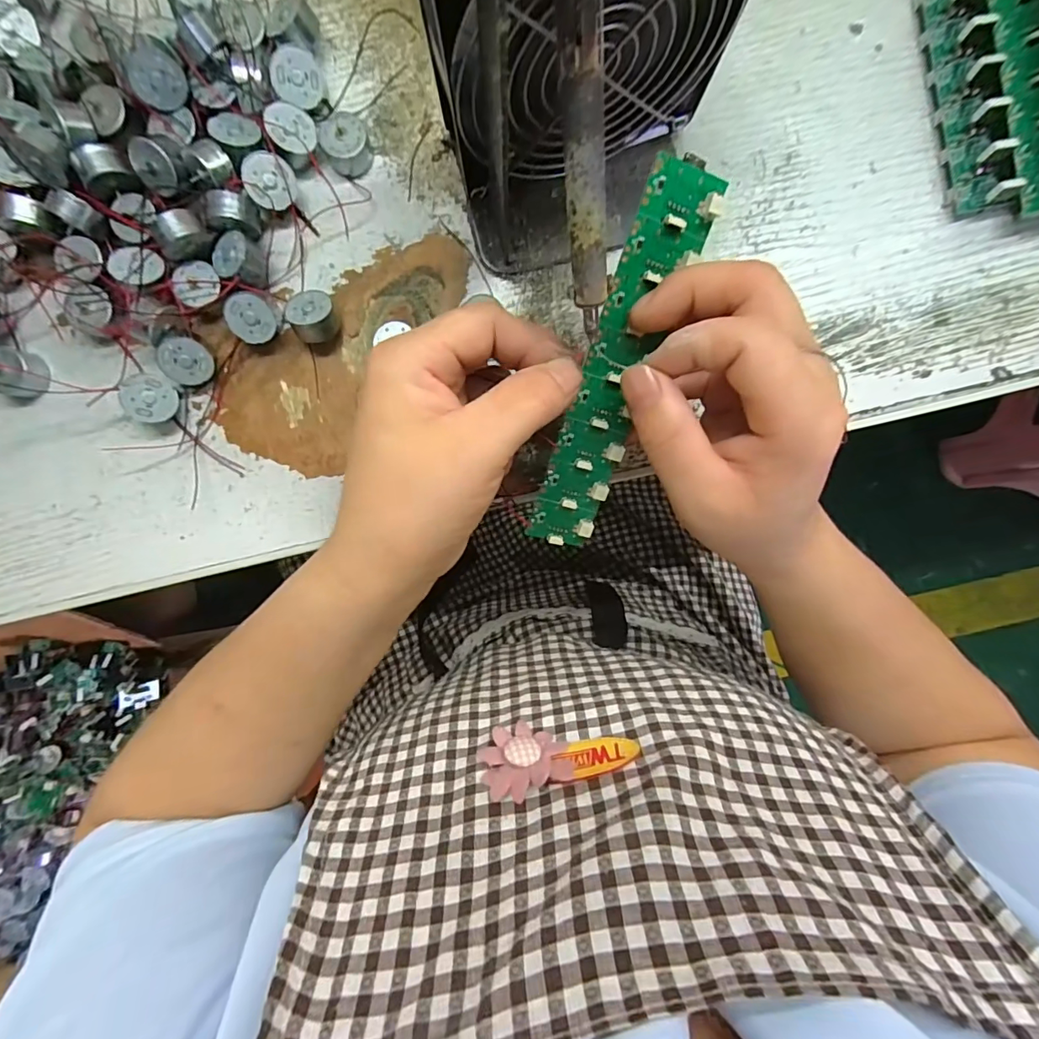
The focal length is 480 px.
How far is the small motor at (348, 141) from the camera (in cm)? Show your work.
Edge pixels: (346, 111), (346, 178)
Real size ≈ 3.4 cm
Size in the image = 178 - 111 = 67 px
Distance = focal length × real size / size in the image = 480 × 3.4 / 67 = 24.4 cm
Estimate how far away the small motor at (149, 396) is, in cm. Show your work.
Edge pixels: (118, 399), (180, 399)
Real size ≈ 3.2 cm
Size in the image = 180 - 118 = 62 px
Distance = focal length × real size / size in the image = 480 × 3.2 / 62 = 24.8 cm
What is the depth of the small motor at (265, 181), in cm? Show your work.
Edge pixels: (266, 150), (266, 211)
Real size ≈ 3.0 cm
Size in the image = 211 - 150 = 61 px
Distance = focal length × real size / size in the image = 480 × 3.0 / 61 = 23.6 cm
